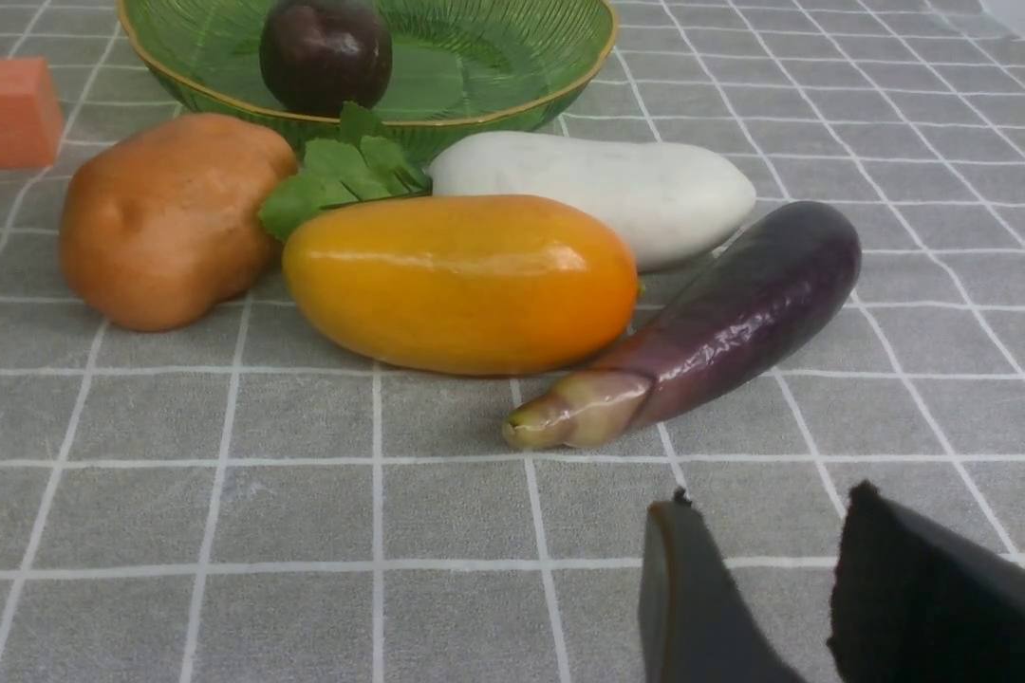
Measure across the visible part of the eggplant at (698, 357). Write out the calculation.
Actual span ≈ 3.4 cm
Opposite edges: (661, 310), (726, 393)
Apparent span = √((726 - 661)² + (393 - 310)²) = 105 px
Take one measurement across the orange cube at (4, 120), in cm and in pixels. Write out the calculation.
Actual span ≈ 4.7 cm
Opposite edges: (2, 59), (6, 168)
Apparent span = √((6 - 2)² + (168 - 59)²) = 109 px
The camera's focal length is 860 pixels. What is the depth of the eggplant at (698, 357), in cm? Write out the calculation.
Distance from the camera = focal length × actual span / apparent span = 860 × 3.4 / 105 = 27.8 cm
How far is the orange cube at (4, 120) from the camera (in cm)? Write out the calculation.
Distance from the camera = focal length × actual span / apparent span = 860 × 4.7 / 109 = 37.1 cm
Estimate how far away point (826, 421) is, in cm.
29.7
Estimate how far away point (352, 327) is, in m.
0.273
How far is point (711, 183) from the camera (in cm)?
32.4
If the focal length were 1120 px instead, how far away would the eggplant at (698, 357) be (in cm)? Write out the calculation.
Distance from the camera = focal length × actual span / apparent span = 1120 × 3.4 / 105 = 36.3 cm
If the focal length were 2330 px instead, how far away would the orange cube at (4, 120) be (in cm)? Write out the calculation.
Distance from the camera = focal length × actual span / apparent span = 2330 × 4.7 / 109 = 100.5 cm
